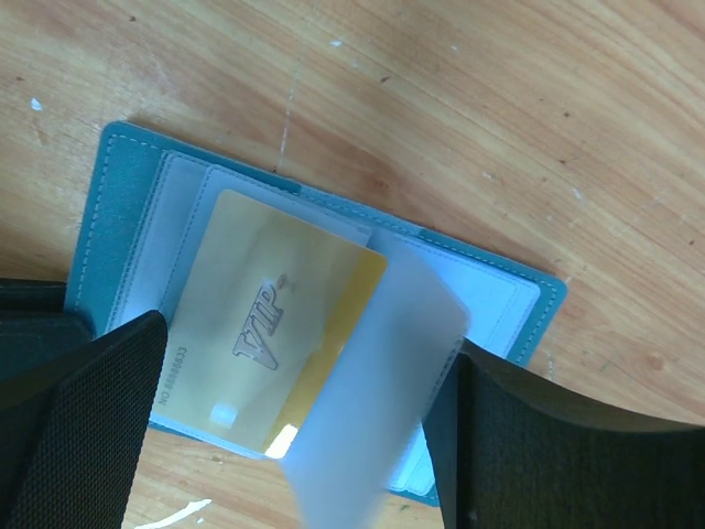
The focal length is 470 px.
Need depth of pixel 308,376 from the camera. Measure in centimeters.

roughly 15.1 cm

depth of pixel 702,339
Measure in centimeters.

roughly 19.8 cm

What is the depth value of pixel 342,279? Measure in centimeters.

roughly 14.2 cm

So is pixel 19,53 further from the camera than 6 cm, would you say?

yep

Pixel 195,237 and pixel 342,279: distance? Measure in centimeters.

roughly 4.6 cm

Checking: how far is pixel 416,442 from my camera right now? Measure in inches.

roughly 7.2 in

